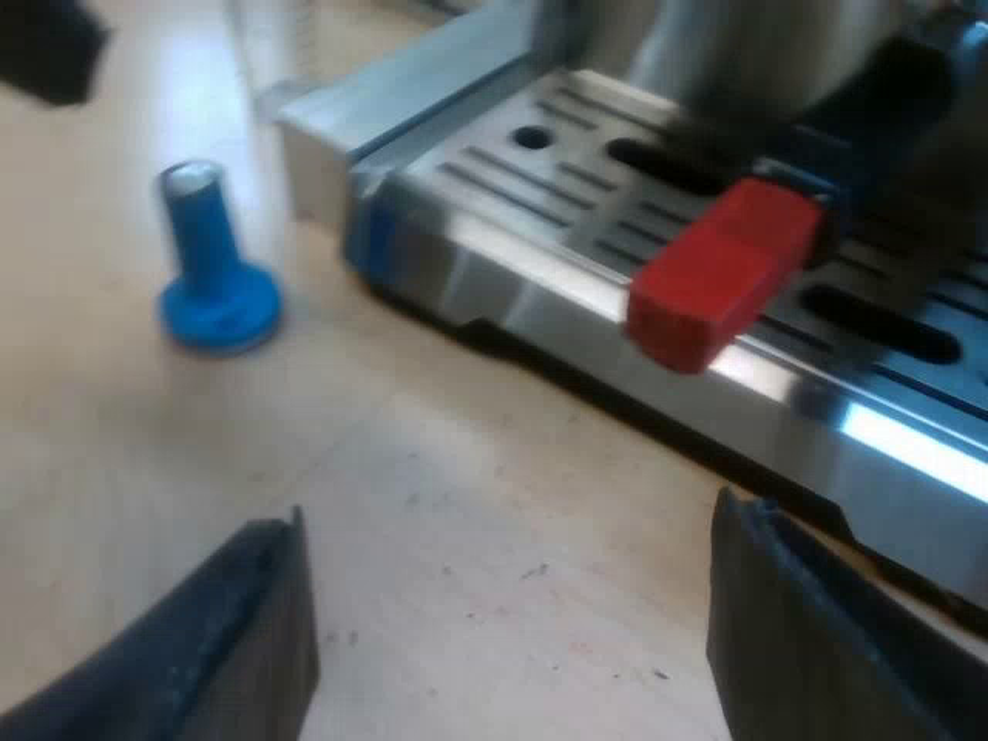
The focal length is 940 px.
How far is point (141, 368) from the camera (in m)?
0.391
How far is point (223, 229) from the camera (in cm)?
37.7
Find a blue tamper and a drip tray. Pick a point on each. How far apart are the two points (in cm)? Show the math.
Blue tamper: at (213, 263), depth ≈ 38.2 cm
Drip tray: at (587, 201), depth ≈ 37.7 cm
Offset in the image plane ≈ 15.2 cm
Depth offset = 38.2 - 37.7 = 0.5 cm
Distance = √(offset in the image plane² + depth offset²) = √(15.2² + 0.5²) = 15.2 cm
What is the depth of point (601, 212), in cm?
37.1
